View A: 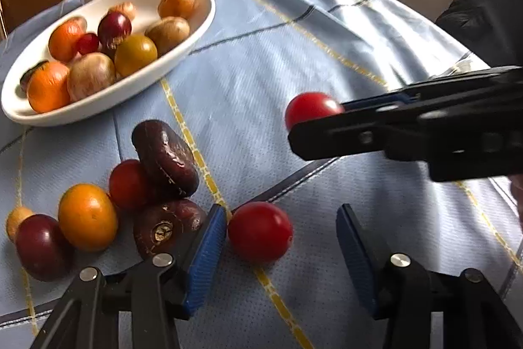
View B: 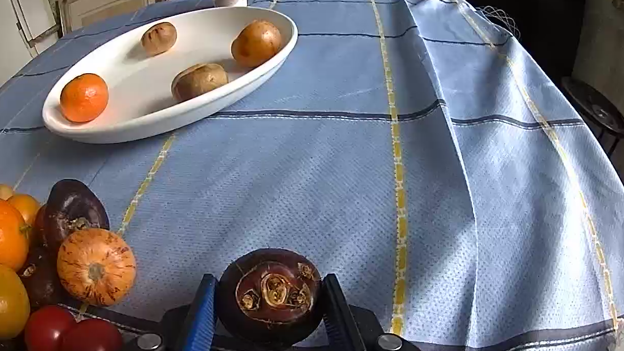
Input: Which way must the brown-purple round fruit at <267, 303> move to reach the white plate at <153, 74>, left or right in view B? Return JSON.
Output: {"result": "left"}
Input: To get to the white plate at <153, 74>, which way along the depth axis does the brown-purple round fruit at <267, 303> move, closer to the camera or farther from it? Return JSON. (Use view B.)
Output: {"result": "farther"}
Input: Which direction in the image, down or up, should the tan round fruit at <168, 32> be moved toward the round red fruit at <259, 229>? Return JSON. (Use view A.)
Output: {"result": "down"}
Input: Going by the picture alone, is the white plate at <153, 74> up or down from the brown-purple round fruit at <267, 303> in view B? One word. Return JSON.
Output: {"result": "up"}
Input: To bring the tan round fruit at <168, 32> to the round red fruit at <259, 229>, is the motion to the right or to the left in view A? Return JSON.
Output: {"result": "right"}
